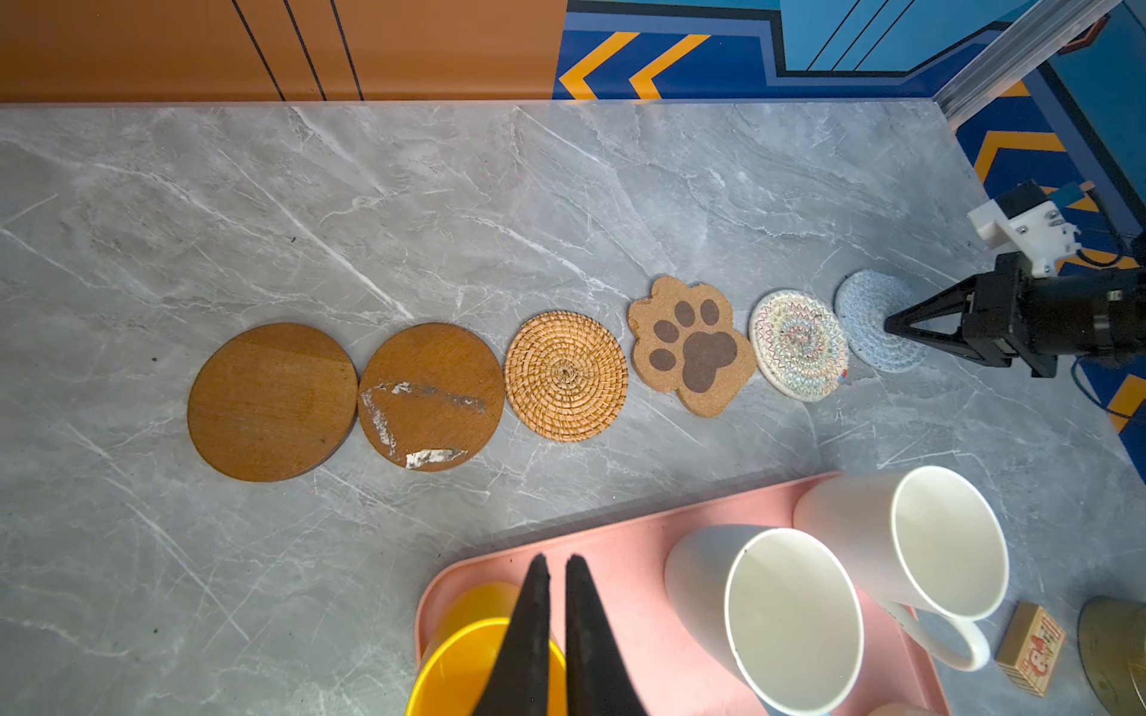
The estimated width of the tan woven disc near (567, 369) is 106 mm.
Comparing how far the woven coaster near (794, 326) and the brown disc near (276, 383) are from the camera, the nearer is the brown disc.
